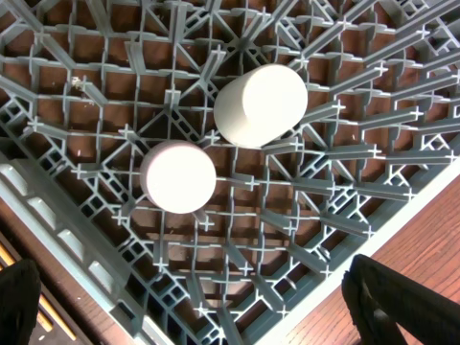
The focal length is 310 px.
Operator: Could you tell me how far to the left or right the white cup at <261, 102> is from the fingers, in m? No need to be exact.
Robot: 0.06 m to the right
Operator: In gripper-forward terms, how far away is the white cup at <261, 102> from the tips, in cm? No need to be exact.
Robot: ~19 cm
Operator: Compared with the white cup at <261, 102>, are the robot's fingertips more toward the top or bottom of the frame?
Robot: bottom
